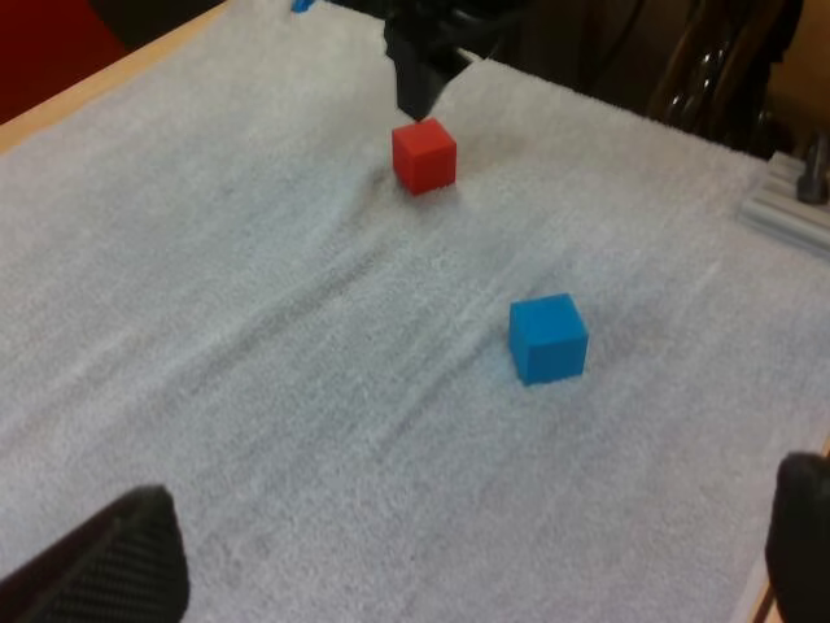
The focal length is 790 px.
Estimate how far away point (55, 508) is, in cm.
44.8
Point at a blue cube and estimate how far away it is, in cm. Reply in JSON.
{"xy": [549, 334], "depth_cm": 49.0}
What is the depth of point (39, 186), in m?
0.636
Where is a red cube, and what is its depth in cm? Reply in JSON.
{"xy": [422, 146], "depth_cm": 61.8}
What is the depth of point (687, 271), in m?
0.578
